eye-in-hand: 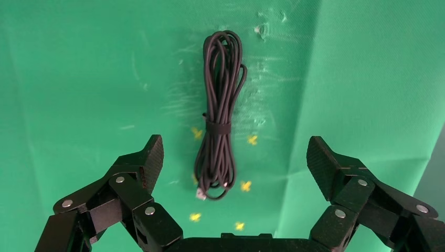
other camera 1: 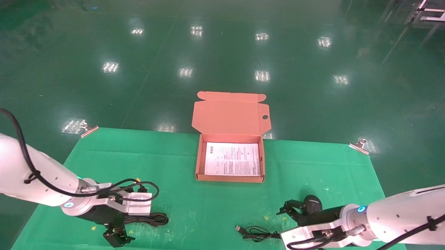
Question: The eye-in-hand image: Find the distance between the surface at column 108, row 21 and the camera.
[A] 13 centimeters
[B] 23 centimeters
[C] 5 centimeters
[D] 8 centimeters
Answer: [B]

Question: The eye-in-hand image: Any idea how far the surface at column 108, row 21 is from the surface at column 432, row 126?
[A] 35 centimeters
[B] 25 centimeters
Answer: [A]

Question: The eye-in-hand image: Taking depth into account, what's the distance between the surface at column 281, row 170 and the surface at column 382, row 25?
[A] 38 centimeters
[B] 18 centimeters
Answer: [B]

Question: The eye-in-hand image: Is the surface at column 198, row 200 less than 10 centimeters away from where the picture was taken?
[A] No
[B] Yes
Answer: [A]

